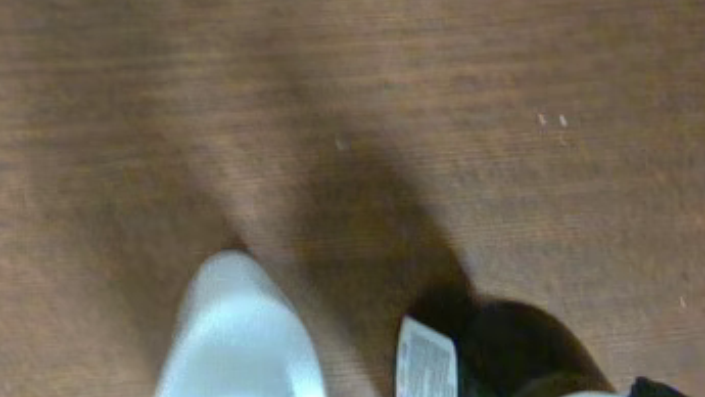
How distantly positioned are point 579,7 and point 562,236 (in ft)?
0.24

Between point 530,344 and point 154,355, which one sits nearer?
point 530,344

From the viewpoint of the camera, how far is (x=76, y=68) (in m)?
0.19

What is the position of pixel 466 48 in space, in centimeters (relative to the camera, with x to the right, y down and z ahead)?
(3.5, -4.8, 21.9)

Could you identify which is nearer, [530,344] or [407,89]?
[530,344]

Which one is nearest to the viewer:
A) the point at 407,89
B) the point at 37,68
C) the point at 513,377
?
the point at 513,377

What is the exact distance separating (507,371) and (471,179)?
0.08 meters

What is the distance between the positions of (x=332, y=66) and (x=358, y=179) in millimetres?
36

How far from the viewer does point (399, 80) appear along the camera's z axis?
21.5 centimetres

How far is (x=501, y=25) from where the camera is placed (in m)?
0.22

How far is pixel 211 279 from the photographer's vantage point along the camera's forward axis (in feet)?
0.64

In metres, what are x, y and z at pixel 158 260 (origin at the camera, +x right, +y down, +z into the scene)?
(-0.060, 0.019, 0.199)

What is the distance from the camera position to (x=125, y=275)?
19.7 centimetres

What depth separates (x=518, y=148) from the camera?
22.3cm

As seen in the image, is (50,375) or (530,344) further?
(50,375)

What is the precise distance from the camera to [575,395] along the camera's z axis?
14.1cm

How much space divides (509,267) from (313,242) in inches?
2.52

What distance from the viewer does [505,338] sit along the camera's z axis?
0.17 m

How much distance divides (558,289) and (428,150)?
6.2cm

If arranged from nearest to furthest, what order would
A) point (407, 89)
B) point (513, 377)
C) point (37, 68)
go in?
point (513, 377), point (37, 68), point (407, 89)

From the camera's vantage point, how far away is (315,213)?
0.21 meters

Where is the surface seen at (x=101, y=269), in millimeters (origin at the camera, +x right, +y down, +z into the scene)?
(-77, 22, 196)
